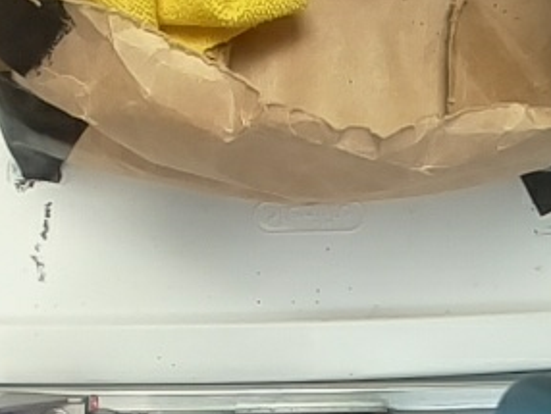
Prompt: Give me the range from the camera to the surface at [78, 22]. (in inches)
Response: Around 6.5 inches.

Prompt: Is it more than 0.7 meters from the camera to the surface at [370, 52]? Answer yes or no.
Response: No

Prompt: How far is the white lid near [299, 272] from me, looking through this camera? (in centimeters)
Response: It's about 29.0 centimeters away.

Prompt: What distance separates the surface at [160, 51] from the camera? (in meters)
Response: Roughly 0.166 meters.

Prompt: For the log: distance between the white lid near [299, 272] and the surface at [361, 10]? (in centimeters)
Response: About 12.7 centimeters.

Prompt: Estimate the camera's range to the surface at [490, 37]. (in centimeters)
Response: Roughly 30.0 centimeters from the viewpoint.

